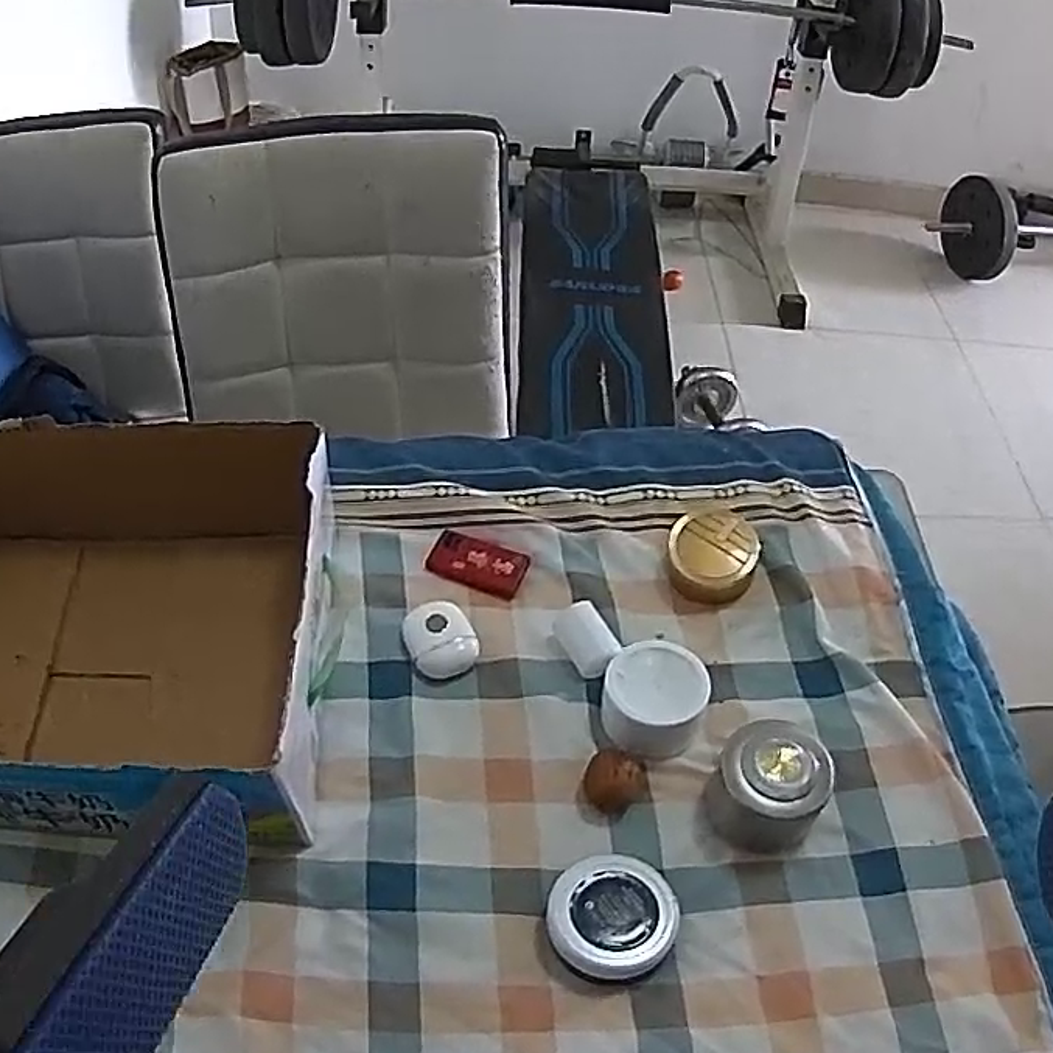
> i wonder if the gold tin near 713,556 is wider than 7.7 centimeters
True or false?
false
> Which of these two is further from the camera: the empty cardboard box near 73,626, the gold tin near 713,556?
the gold tin
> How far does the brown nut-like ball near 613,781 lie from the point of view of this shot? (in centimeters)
approximately 47.2 centimeters
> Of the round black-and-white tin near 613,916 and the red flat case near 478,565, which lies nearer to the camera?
the round black-and-white tin
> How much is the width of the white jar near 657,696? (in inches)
approximately 2.2 inches
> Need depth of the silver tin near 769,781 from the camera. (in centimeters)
approximately 47.6 centimeters
